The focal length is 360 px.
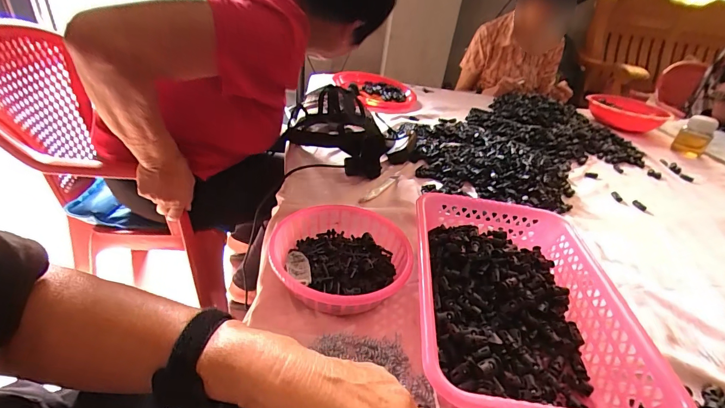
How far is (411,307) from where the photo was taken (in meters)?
0.429

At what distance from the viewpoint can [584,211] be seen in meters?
0.675

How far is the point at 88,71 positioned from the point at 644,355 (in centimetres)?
65.1

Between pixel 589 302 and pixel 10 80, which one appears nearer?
pixel 589 302

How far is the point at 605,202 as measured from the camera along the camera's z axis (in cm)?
72.0

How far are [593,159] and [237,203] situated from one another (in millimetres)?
911

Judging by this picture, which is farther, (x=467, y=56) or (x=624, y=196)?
(x=467, y=56)

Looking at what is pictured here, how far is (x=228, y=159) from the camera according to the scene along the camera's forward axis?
70.9 centimetres

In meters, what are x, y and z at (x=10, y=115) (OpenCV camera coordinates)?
(-0.602, -0.152, 0.617)

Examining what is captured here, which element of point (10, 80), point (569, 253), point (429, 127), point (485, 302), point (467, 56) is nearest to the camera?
point (485, 302)

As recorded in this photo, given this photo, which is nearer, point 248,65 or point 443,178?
point 248,65

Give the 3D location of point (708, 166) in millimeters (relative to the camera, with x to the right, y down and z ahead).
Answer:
(929, -100, 949)

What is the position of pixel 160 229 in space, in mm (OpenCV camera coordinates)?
(-413, 53, 737)

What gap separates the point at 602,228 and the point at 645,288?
144 mm

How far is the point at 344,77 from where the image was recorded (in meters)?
1.099

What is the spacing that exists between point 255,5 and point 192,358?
47.5 centimetres

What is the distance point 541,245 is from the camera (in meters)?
0.507

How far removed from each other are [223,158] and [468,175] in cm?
48.3

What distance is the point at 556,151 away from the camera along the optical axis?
866mm

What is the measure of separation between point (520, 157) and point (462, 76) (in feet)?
2.811

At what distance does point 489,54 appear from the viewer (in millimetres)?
1432

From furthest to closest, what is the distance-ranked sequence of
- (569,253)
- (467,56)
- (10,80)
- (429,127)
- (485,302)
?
(467,56), (429,127), (10,80), (569,253), (485,302)

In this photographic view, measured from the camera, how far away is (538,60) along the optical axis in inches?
56.26
